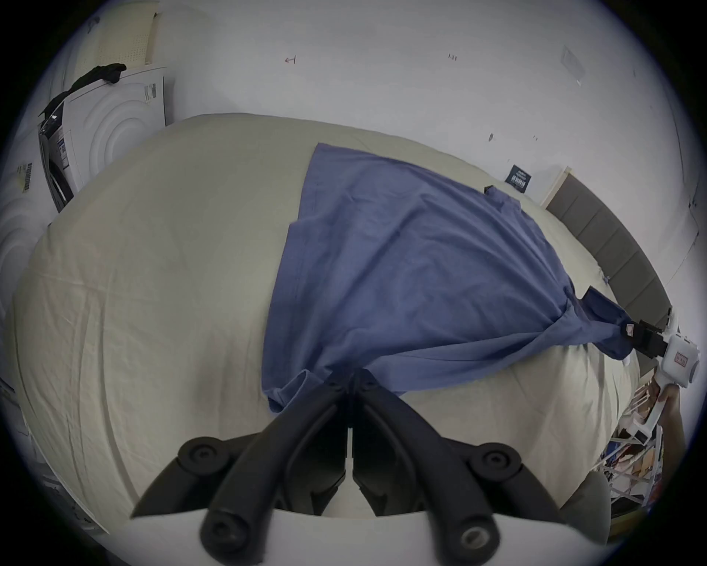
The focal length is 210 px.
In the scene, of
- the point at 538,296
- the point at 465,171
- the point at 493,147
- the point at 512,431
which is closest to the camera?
the point at 512,431

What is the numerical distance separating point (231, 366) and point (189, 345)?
41 mm

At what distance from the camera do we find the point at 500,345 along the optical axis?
0.554 ft

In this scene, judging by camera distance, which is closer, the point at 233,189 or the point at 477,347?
the point at 477,347

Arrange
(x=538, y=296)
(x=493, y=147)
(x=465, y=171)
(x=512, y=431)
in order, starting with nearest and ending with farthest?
(x=512, y=431) → (x=538, y=296) → (x=465, y=171) → (x=493, y=147)

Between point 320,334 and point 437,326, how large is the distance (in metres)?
0.10

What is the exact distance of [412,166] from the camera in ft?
1.32

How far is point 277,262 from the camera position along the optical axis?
18.6 centimetres

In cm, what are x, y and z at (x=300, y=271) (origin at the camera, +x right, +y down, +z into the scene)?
(-4.8, -1.0, 18.4)

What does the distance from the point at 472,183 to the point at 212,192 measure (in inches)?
26.05

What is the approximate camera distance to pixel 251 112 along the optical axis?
0.67 m

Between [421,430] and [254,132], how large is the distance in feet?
2.13

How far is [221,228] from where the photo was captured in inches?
7.79

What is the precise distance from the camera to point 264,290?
6.57 inches

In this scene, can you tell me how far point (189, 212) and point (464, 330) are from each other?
342 millimetres

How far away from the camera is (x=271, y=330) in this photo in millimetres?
146

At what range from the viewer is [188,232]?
184 millimetres

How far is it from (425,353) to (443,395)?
41 millimetres

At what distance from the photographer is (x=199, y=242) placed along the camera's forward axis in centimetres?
18.0

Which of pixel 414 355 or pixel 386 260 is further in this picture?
pixel 386 260

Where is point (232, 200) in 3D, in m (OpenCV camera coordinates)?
(-0.156, -0.107, 0.229)

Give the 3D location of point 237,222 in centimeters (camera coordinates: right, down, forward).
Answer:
(-13.1, -6.8, 20.7)

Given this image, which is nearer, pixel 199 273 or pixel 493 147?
pixel 199 273
